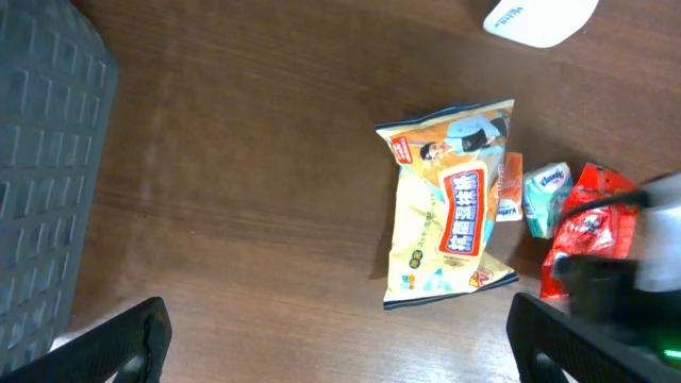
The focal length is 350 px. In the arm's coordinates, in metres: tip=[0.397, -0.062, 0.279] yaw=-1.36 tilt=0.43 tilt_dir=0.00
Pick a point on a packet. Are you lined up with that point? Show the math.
Packet: pixel (547, 182)
Spot straight below the gripper: (315, 214)
Gap right in the picture ~ 0.251 m
Gap up in the picture ~ 0.038 m
Picture right, in the arm's axes = (cos(yaw), sin(yaw)) = (cos(-1.36), sin(-1.36)) = (0.209, -0.978)
Picture up, in the arm's axes = (-sin(yaw), cos(yaw)) = (0.978, 0.209)
Move = gap right * picture right + gap up * picture up = 0.251 * (0.209, -0.978) + 0.038 * (0.978, 0.209) = (0.090, -0.238) m
Goal = tip + move = (0.397, -0.062) + (0.090, -0.238) = (0.487, -0.300) m
Length of the move = sqrt(0.090**2 + (-0.238)**2) = 0.254 m
Lined up (within 0.02 m)? 0.254 >= 0.02, so no
